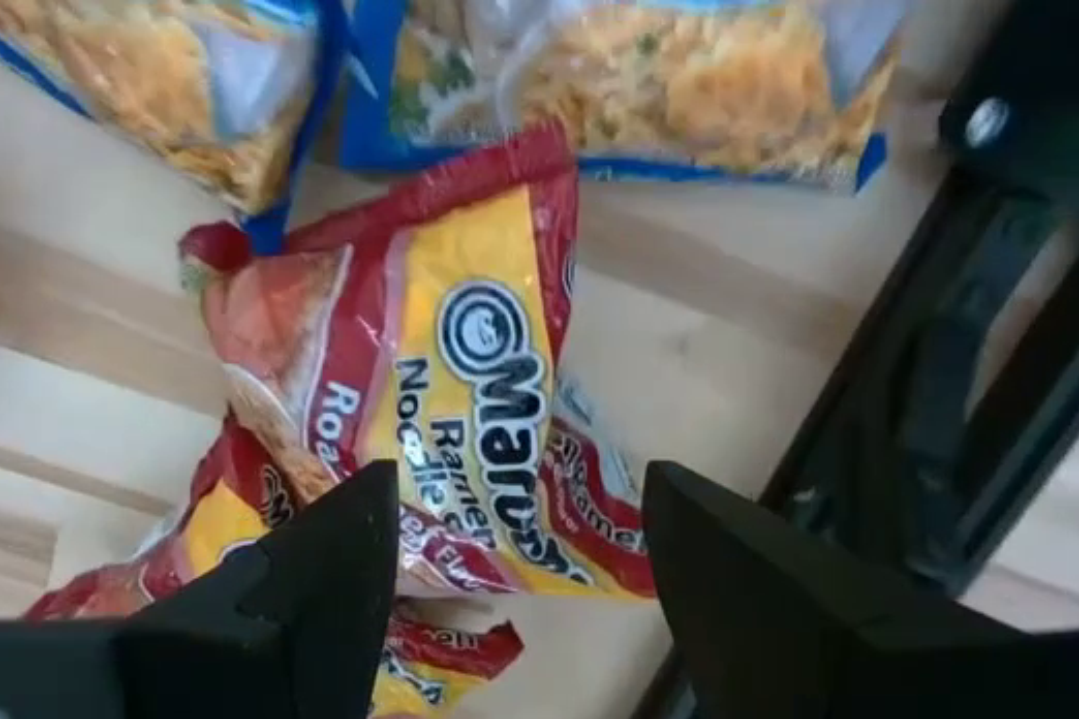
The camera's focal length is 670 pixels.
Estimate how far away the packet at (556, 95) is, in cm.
16.3
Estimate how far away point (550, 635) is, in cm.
24.7
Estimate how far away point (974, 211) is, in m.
0.181
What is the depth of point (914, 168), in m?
0.194
